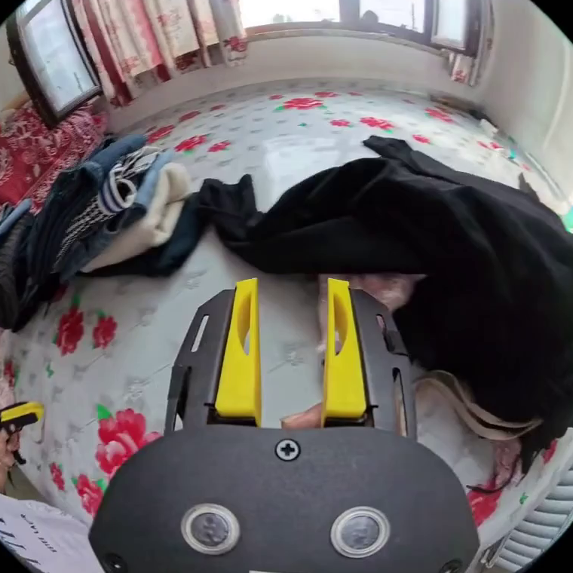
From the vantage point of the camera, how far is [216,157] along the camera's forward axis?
0.848 metres

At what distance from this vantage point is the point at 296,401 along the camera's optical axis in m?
0.399

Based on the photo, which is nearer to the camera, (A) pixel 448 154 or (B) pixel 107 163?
(B) pixel 107 163

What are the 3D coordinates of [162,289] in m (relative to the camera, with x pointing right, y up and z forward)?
(-0.358, -0.010, 0.550)

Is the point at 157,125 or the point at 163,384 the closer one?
the point at 163,384

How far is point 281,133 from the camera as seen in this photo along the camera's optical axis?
899 millimetres

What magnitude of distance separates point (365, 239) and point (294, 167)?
536 mm

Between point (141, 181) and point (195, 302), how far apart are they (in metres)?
0.379

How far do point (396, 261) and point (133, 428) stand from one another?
2.289ft

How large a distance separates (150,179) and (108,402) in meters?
0.641

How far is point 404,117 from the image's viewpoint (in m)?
0.978

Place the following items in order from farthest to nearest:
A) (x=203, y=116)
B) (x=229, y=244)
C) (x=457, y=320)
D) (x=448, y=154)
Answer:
(x=203, y=116), (x=448, y=154), (x=229, y=244), (x=457, y=320)

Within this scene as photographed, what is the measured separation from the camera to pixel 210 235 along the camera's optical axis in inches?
24.37

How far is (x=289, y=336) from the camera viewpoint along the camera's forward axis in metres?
0.463

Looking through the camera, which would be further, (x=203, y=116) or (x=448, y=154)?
(x=203, y=116)

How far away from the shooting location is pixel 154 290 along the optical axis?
1.810ft

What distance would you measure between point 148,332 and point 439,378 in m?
0.736

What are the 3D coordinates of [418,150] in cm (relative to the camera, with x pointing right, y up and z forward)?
(63.5, 64.9, 78.0)

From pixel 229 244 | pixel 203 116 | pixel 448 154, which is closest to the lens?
pixel 229 244

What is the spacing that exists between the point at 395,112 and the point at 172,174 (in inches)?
56.11

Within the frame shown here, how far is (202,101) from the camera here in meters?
1.315

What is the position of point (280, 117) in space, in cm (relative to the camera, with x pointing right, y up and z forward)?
(-2.6, 96.7, 99.6)

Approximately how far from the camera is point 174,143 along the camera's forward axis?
101.0 cm
